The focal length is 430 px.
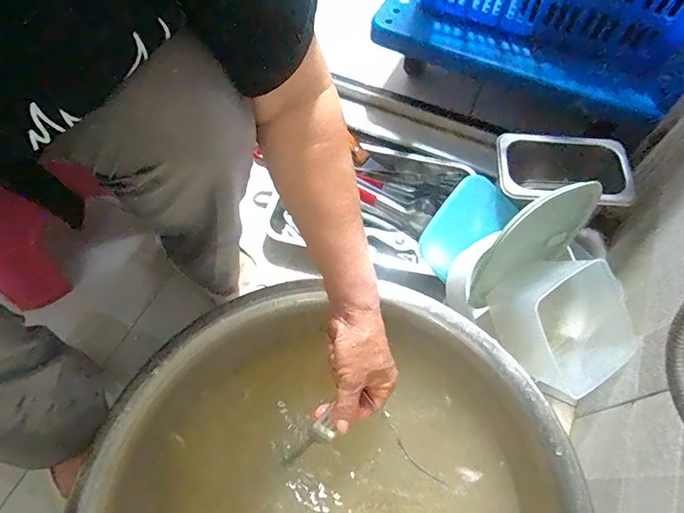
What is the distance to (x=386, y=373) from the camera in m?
0.420

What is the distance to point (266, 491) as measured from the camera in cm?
45.8

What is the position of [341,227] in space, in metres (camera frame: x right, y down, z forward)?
(0.000, -0.026, 0.388)

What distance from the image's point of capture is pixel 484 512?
0.436m

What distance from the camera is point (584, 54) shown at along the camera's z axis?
1.939ft

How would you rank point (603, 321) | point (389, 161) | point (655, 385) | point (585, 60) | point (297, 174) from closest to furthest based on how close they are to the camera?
point (297, 174), point (655, 385), point (603, 321), point (585, 60), point (389, 161)

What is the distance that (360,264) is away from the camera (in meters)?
0.399

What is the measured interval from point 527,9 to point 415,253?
0.379m

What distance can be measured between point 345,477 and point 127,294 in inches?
16.09

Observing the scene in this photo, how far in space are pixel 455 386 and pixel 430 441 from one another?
0.066 m

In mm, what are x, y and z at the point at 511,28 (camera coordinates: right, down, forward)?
(250, -334, 618)

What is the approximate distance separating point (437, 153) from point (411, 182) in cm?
7.4

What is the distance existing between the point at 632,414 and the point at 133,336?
0.629 metres

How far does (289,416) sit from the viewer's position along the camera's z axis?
0.485m

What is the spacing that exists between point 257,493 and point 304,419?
0.087 meters

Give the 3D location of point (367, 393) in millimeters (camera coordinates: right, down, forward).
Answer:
(26, 137, 426)

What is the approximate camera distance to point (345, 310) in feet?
1.348

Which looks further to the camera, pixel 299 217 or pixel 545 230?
pixel 545 230

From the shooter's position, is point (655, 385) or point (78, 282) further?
point (78, 282)

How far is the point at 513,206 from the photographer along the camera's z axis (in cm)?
54.6

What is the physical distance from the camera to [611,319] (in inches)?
19.20

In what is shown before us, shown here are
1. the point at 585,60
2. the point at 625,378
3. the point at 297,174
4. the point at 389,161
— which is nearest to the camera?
the point at 297,174

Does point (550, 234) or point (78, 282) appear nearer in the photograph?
point (550, 234)
